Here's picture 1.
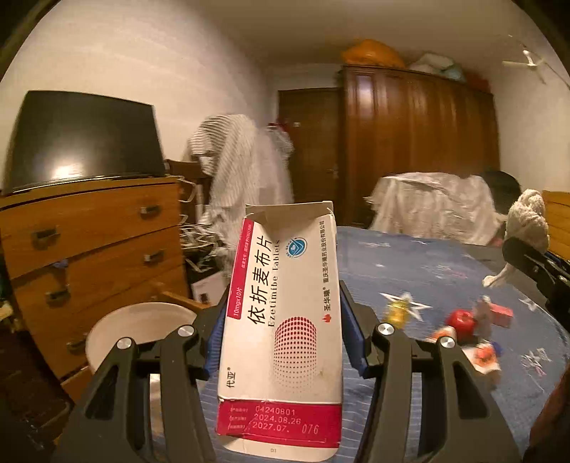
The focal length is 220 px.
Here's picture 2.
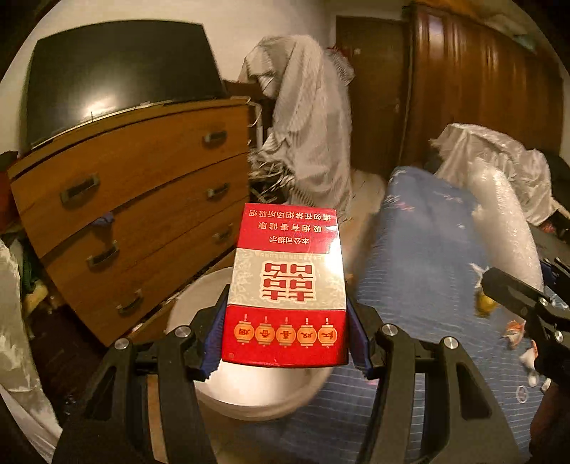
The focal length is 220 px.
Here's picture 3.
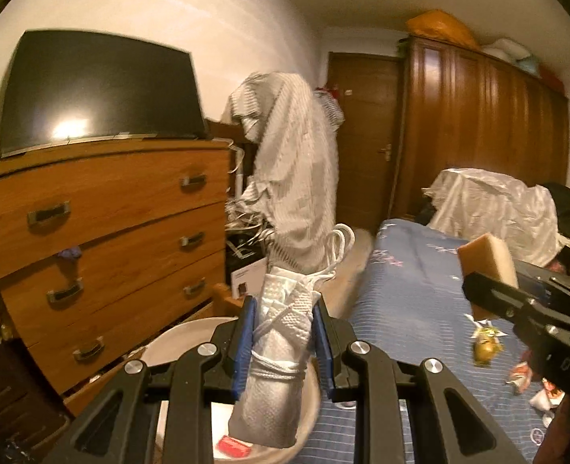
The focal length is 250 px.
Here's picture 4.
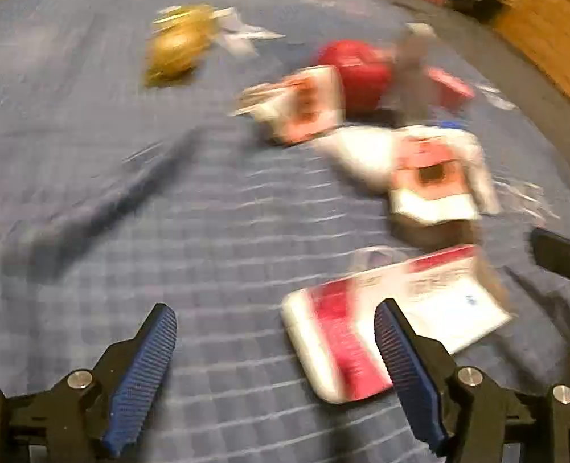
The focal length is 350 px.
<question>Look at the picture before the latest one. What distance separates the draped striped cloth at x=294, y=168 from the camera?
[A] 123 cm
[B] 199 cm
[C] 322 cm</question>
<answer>A</answer>
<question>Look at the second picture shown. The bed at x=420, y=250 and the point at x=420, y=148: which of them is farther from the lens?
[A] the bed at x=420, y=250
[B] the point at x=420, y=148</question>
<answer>B</answer>
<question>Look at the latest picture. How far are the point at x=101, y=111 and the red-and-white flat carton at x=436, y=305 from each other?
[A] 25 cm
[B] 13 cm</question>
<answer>A</answer>
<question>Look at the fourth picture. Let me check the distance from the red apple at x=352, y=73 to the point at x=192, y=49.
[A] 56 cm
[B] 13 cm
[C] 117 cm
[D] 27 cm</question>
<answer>B</answer>
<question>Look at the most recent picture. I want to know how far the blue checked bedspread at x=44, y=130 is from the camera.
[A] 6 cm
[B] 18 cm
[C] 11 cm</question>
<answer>B</answer>
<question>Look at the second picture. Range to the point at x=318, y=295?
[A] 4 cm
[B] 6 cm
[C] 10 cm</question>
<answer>C</answer>
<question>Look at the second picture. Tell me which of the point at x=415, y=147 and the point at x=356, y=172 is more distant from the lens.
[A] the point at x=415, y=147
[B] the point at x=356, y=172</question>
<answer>B</answer>
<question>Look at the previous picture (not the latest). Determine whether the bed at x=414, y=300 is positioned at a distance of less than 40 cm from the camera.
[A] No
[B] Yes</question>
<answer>A</answer>
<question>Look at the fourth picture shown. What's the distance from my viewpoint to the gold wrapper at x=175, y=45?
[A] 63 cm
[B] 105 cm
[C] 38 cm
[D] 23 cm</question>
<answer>D</answer>
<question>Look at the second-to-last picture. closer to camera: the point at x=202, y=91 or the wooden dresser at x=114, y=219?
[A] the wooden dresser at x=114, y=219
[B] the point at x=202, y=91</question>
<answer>A</answer>
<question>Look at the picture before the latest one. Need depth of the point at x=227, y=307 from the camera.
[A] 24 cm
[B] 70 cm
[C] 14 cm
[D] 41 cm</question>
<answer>D</answer>
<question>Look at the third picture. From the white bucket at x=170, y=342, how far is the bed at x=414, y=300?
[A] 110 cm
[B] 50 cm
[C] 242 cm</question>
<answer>B</answer>
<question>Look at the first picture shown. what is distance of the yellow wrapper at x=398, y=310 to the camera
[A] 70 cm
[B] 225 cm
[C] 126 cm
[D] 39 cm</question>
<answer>D</answer>
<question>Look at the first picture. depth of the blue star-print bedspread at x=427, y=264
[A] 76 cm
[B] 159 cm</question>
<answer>A</answer>
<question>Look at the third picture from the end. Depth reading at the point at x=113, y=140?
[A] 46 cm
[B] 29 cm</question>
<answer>B</answer>
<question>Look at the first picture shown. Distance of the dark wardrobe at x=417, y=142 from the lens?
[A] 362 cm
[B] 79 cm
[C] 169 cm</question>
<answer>C</answer>
